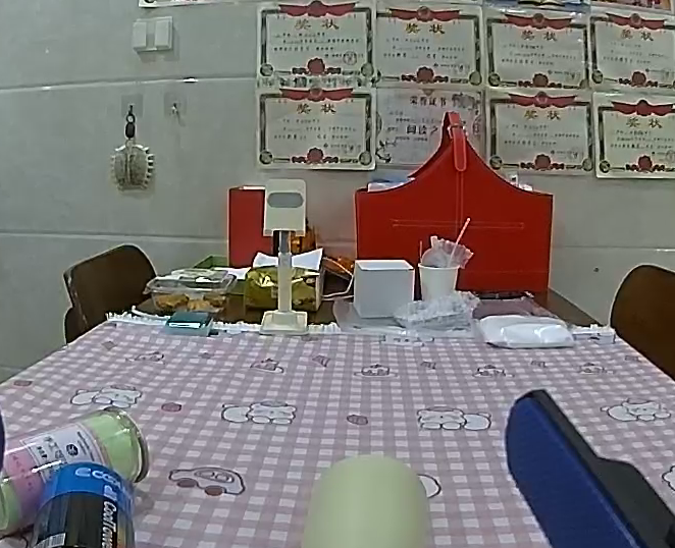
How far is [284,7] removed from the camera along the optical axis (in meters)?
1.41

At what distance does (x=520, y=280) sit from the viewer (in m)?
1.29

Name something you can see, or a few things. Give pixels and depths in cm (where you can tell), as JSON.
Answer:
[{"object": "pale green cup", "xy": [363, 546], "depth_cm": 32.4}, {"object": "red bag", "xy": [455, 225]}, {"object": "blue can", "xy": [88, 546], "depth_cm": 30.3}]

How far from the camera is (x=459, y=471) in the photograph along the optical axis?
1.791 ft

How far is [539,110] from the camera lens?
4.672 feet

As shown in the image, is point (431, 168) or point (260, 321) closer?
point (260, 321)

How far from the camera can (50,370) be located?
73.1cm

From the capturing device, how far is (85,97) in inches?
57.88

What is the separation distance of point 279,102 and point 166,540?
3.925 feet

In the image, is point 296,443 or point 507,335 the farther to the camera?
point 507,335

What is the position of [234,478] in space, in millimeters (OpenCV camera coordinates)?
(-85, 178, 521)

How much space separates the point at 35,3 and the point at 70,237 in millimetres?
650

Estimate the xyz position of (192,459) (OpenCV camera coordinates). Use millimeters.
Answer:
(-128, 172, 549)

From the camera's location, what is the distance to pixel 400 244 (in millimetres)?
1294

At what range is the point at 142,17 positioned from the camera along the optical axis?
143.0cm

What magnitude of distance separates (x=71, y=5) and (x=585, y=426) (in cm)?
151.4

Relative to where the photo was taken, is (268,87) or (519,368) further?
(268,87)

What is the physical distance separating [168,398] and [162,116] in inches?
38.23
